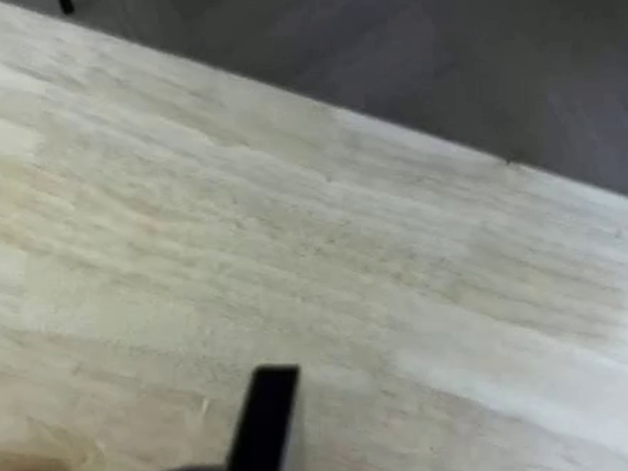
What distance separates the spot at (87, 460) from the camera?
The depth is 65.0 cm.
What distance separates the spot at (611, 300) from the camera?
The depth is 56.1 cm.
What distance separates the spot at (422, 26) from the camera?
The depth is 125.4 cm.
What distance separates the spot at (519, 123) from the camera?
The depth is 123.4 cm.
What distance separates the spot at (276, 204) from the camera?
The depth is 60.1 cm.
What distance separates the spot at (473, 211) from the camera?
The depth is 57.4 cm.
